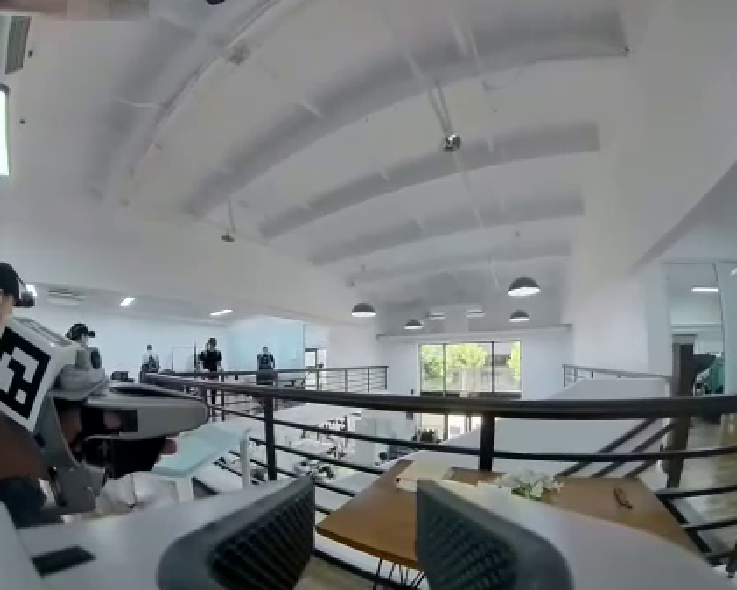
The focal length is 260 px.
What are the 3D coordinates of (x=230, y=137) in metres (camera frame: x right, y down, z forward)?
(-1.570, -1.889, 2.752)

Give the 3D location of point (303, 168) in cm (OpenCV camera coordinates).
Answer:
(-89.6, -180.4, 362.8)

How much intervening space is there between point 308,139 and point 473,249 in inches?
167.56

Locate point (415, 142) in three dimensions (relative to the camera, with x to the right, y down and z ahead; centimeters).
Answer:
(59.2, -195.2, 322.8)

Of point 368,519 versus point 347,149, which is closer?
point 368,519

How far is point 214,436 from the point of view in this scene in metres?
1.292

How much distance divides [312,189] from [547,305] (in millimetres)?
5892

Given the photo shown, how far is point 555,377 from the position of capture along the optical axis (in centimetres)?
546.0

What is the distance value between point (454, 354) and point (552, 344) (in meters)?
2.498

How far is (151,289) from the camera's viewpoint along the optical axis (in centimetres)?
350.8

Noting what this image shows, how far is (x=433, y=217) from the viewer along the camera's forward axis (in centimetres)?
494.3

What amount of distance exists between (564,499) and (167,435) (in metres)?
1.028

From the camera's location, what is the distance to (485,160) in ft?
10.826

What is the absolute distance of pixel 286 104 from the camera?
2.474 metres

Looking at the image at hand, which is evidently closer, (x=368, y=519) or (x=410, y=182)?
(x=368, y=519)

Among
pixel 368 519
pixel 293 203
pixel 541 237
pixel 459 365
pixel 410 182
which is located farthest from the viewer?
pixel 459 365

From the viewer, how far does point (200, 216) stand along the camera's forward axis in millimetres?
3900

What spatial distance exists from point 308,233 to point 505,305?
4.933 metres

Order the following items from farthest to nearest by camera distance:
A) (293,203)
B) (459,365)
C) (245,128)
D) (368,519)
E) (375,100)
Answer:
1. (459,365)
2. (293,203)
3. (245,128)
4. (375,100)
5. (368,519)

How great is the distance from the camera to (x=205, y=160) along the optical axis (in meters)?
2.998

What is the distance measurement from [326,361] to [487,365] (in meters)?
3.930

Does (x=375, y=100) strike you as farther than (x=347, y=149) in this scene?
No

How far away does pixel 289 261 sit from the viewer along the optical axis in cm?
578.7
